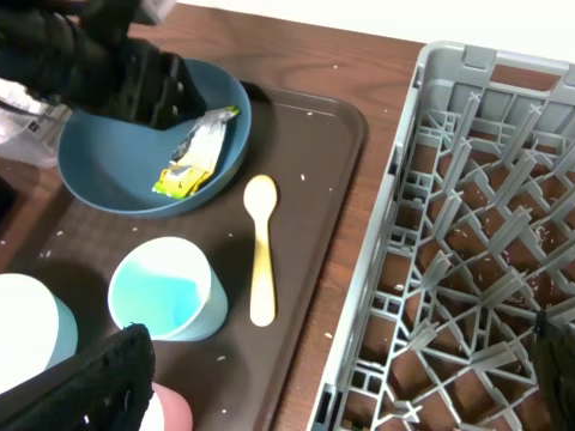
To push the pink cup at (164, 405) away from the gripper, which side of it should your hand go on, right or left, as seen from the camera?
right
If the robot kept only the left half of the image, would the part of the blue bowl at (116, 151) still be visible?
yes
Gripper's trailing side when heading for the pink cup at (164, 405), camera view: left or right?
right
